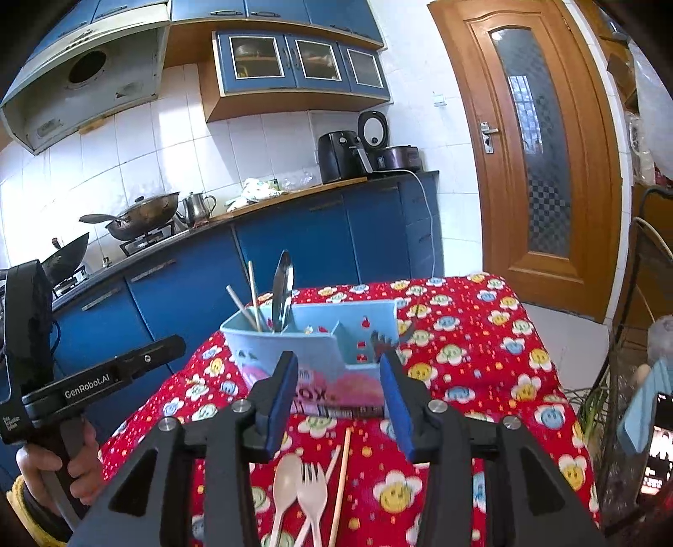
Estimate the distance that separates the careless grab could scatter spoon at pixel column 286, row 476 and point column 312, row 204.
Approx. 87.4 cm
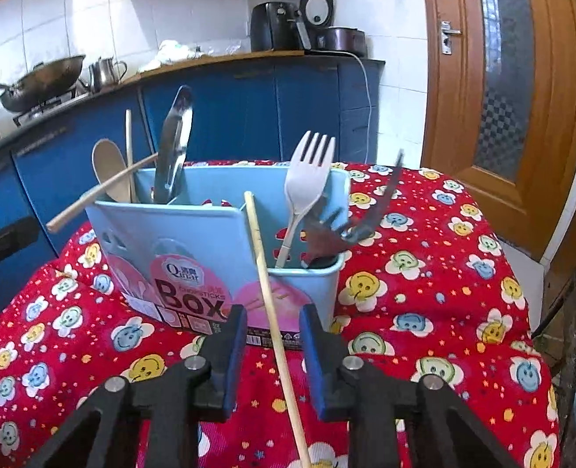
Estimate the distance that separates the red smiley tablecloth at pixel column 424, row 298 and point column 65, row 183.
Approx. 76.3 cm
